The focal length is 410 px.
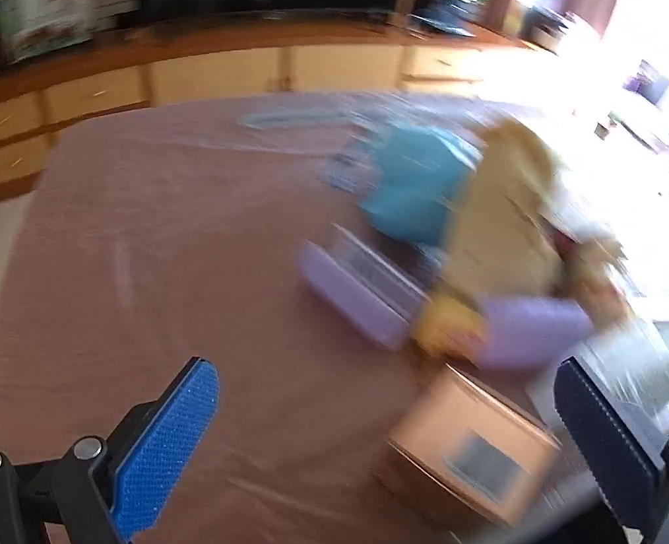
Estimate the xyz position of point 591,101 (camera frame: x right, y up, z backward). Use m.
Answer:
(1.711, 1.155, -2.158)

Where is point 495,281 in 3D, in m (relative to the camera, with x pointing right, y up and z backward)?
(0.089, -0.006, -0.213)

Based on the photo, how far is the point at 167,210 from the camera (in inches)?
11.01

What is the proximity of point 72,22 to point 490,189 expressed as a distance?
6.016 feet

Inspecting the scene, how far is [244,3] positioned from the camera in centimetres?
141.5

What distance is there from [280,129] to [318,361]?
0.792ft

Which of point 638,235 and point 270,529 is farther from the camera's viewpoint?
point 638,235

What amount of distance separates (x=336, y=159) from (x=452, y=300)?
179 millimetres

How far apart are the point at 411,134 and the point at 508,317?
0.14m

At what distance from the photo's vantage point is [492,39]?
5.996 feet

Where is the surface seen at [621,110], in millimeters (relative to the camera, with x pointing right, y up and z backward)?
(1962, 1119, -2128)

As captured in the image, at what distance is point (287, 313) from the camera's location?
232 mm

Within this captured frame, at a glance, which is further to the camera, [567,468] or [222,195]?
[222,195]

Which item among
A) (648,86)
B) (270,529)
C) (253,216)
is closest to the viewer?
(270,529)

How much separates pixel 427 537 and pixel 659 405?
0.609 feet

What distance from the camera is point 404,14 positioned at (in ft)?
5.45

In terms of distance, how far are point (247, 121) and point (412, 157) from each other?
0.19 metres

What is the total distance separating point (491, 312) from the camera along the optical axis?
0.668 ft

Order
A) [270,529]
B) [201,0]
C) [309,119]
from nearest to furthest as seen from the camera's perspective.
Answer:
[270,529], [309,119], [201,0]

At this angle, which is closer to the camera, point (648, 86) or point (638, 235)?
point (638, 235)

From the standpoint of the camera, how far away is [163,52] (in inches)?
50.64

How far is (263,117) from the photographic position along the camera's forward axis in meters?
0.38

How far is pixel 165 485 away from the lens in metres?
0.08
